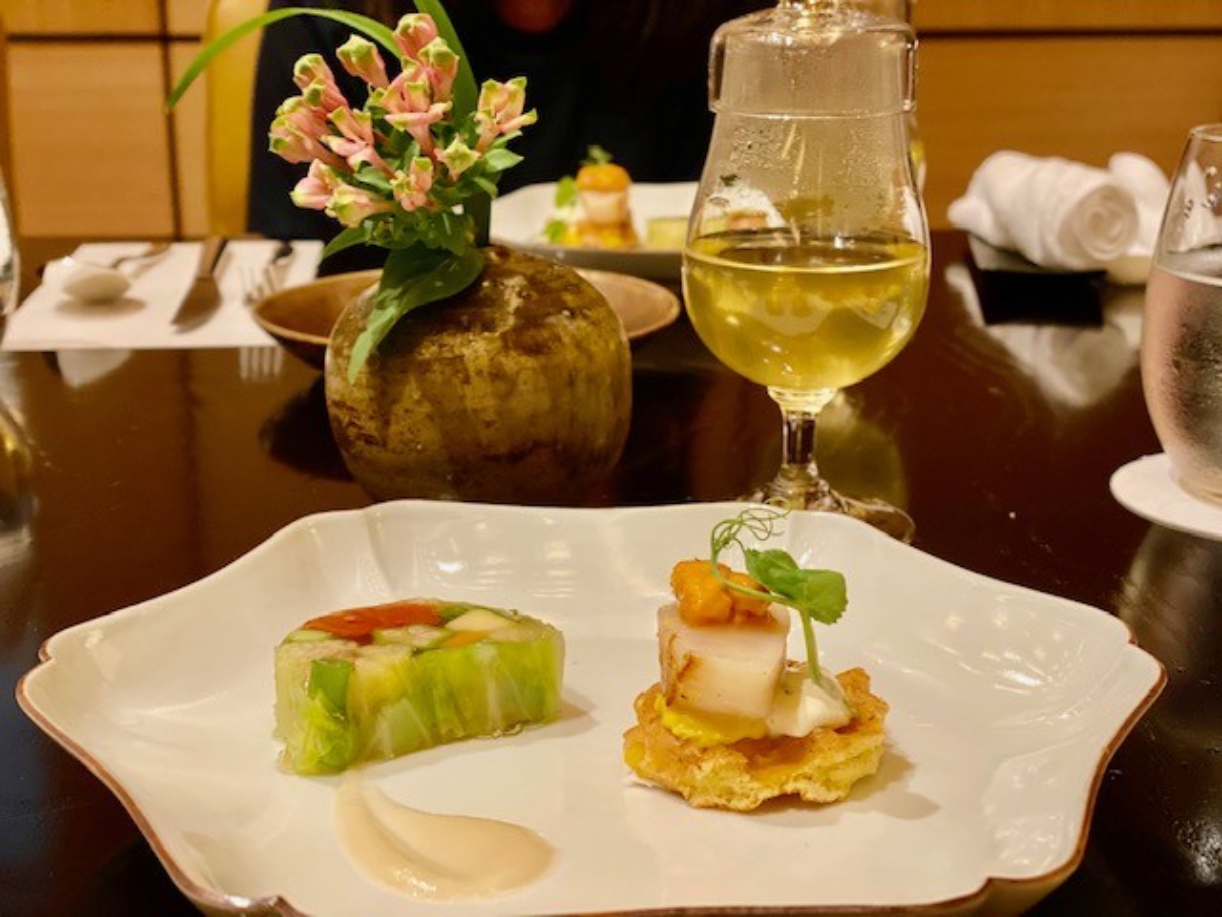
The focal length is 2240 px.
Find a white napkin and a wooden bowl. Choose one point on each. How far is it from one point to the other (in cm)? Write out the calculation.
White napkin: at (1068, 211), depth ≈ 102.7 cm
Wooden bowl: at (337, 291), depth ≈ 89.2 cm
Gap across the image ≈ 32.2 cm
Depth gap = 102.7 - 89.2 = 13.5 cm
Total distance = sqrt(gap across the image^2 + depth gap^2) = sqrt(32.2^2 + 13.5^2) = 34.9 cm
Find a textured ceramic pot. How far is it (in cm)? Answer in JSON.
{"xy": [485, 392], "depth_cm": 71.9}
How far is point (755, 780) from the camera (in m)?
0.580
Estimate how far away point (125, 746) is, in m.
0.590
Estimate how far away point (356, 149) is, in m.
0.695
